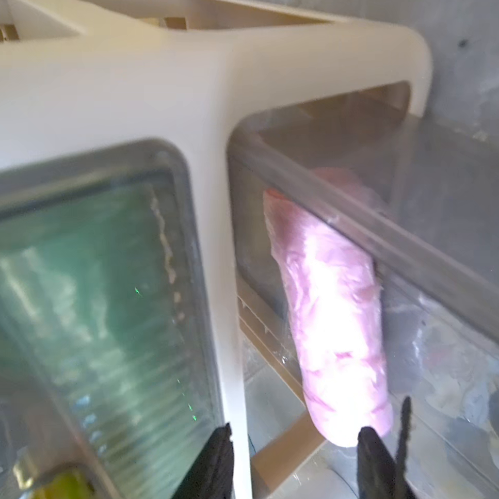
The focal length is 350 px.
Wrist image vertical direction from the tool axis for the pink roll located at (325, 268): up
the pink roll lateral side vs the fingertips: right
